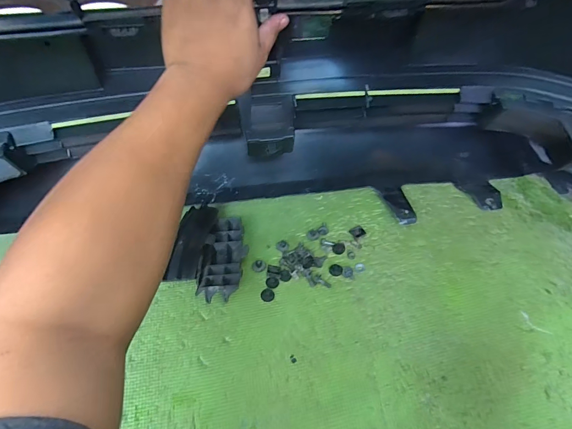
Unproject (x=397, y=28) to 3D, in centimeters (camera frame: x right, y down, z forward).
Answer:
(15.6, -25.9, 49.2)

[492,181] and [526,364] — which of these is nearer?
[526,364]

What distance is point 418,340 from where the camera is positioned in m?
0.459

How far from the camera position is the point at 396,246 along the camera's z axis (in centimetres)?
54.8

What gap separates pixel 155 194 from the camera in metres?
0.249

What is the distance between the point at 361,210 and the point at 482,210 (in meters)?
0.199

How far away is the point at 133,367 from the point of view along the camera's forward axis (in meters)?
0.427

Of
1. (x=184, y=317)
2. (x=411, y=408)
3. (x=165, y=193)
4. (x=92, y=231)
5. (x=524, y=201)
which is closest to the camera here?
(x=92, y=231)

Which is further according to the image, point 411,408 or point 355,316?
point 355,316

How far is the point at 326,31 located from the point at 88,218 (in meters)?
0.412

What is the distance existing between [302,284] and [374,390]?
163 millimetres

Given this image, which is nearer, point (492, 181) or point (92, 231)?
point (92, 231)

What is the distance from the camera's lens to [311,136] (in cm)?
64.4

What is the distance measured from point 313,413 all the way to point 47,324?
0.331 m

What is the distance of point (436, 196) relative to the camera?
60.6 centimetres

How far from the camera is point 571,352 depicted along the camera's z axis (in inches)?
17.43

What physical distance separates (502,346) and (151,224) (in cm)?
45.3

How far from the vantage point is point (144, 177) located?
243mm

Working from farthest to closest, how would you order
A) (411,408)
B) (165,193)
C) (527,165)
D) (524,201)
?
1. (527,165)
2. (524,201)
3. (411,408)
4. (165,193)

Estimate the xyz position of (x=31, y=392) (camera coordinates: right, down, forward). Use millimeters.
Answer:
(-114, 80, 158)

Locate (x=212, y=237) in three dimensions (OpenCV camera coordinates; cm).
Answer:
(-11.1, 3.5, 52.9)

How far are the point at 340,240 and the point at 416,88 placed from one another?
0.846 feet

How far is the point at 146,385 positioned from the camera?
41.8cm
